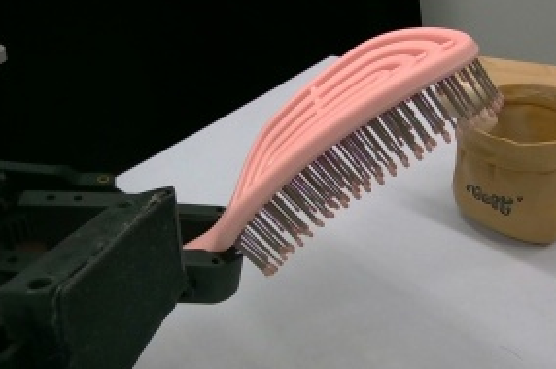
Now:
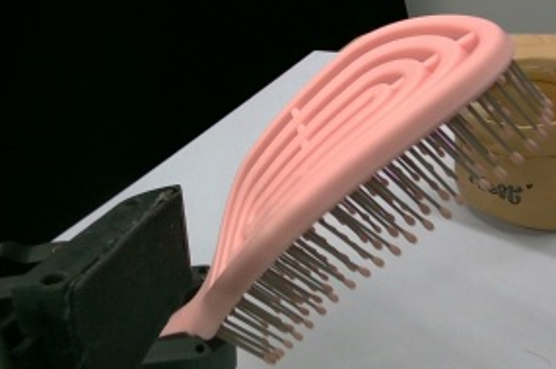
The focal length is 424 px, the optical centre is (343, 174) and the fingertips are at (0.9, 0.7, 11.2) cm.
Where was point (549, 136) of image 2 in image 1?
[541, 154]
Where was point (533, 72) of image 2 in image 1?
[534, 97]
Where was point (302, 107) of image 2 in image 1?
[319, 86]
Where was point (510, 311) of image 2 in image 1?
[492, 312]
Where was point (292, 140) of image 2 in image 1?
[310, 108]
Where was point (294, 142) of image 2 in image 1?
[311, 109]
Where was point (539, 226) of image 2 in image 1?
[525, 238]
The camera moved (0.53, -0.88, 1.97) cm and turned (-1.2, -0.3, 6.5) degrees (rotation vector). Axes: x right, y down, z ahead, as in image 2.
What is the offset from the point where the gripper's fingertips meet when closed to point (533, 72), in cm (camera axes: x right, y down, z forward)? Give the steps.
Match in image 1: (534, 97)
Lens distortion: small
With the camera's turn undone = (534, 97) rotated by (1.2, 0.3, -6.5) degrees = (527, 66)
Shift in x = 527 - 533 = -6 px, too small to triangulate
Estimated depth ~ 24.6 cm
Right of the camera = (x - centre x) * depth / focal length = (533 - 343) * 24.6 / 424 = 11.0 cm
Down from the camera = (y - centre y) * depth / focal length = (72 - 174) * 24.6 / 424 = -5.9 cm
Offset = (right, down, depth) - fingertips = (11.0, -5.9, 24.6) - (0.9, 0.7, 11.2) = (10.1, -6.6, 13.4) cm
If I closed now, would that point be between the fingertips? no
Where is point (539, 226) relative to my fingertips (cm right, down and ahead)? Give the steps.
Match in image 1: (525, 238)
Lens distortion: small
With the camera's turn undone = (525, 238) rotated by (1.2, 0.3, -6.5) degrees = (533, 208)
Shift in y = 208 - 226 = -18 px
Pixels from centre = 208 - 174 = 34 px
Depth = (focal length * move down - pixels from centre * move ahead) / shift = (424 * (-0.88) - 34 * 1.97) / (-18) = (-373.12 - 66.98) / (-18) = -440.1 / (-18) = 24.5 cm
Right of the camera = (x - centre x) * depth / focal length = (539 - 343) * 24.5 / 424 = 11.3 cm
Down from the camera = (y - centre y) * depth / focal length = (226 - 174) * 24.5 / 424 = 3.0 cm
Offset = (right, down, depth) - fingertips = (11.3, 3.0, 24.5) - (0.9, 0.7, 11.2) = (10.4, 2.3, 13.3) cm
If I closed now, would that point be between the fingertips? no
